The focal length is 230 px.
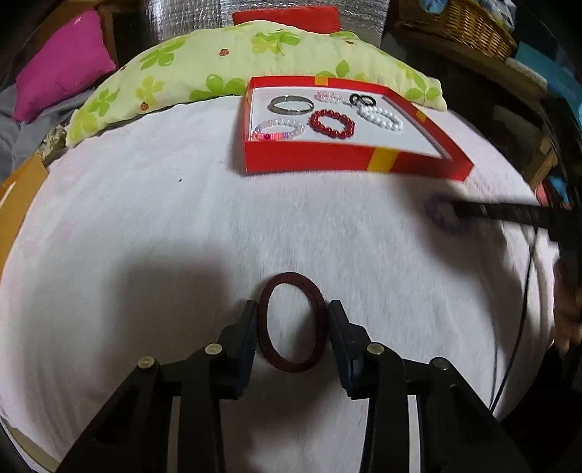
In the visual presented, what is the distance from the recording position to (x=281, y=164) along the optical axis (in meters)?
0.191

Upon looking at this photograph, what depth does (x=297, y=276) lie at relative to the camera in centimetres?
13.7

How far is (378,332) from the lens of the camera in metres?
0.118

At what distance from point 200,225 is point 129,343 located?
0.099 metres

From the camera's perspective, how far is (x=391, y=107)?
33.6cm

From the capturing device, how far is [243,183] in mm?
189

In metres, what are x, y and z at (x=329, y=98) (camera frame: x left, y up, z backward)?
(-0.063, 0.229, -0.318)

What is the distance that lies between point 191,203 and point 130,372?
13.6 centimetres

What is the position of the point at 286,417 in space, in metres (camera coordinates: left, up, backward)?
(0.002, -0.094, -0.090)

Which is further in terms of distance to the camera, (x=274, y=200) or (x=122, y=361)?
(x=274, y=200)

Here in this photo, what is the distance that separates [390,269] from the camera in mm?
143

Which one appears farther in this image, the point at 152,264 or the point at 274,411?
the point at 152,264

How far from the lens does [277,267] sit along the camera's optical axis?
0.141m

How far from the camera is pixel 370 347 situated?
74mm

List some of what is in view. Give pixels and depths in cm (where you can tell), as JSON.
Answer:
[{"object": "pale pink cloth", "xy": [144, 236], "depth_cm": 15.0}, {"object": "black tie", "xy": [361, 100]}, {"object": "wicker basket", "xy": [460, 22]}, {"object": "cable", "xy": [521, 327]}, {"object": "dark maroon hair band", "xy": [291, 323]}, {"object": "silver bangle", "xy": [291, 104]}]

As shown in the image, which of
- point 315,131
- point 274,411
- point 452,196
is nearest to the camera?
point 274,411

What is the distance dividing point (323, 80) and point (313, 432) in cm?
47.4

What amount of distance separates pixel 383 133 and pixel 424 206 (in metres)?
0.129
